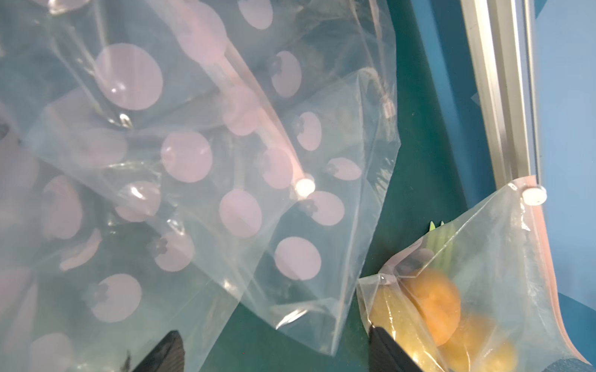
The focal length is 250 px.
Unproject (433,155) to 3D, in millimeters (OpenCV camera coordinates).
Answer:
(152, -32, 303)

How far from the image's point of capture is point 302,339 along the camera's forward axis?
23.5 cm

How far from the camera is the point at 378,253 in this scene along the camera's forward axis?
27.7 centimetres

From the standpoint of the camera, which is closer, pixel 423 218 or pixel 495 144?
pixel 495 144

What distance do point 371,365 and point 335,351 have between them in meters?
0.203

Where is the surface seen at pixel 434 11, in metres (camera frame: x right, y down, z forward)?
(0.117, -0.142, 0.231)

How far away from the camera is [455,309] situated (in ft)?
0.878

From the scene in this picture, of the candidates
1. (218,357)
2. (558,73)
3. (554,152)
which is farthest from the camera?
(554,152)

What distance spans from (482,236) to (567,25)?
6.57 inches

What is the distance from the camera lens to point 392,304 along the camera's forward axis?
25.3 cm

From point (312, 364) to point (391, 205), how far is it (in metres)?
0.170

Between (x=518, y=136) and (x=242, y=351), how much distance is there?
0.301 meters

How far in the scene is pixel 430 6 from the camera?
0.229 m

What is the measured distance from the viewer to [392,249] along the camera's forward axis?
29.1cm

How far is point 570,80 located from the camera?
23.8 centimetres

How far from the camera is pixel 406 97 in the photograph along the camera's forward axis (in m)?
0.258

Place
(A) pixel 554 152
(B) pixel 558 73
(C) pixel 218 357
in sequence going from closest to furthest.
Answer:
(C) pixel 218 357 → (B) pixel 558 73 → (A) pixel 554 152

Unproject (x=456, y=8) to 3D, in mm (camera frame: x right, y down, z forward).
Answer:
(125, -134, 215)

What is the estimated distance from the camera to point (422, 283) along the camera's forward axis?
267mm

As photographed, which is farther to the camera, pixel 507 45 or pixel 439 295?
pixel 439 295

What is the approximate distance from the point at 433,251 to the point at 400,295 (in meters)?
0.058

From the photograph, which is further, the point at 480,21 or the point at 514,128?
the point at 514,128

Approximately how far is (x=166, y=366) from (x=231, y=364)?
0.485 feet
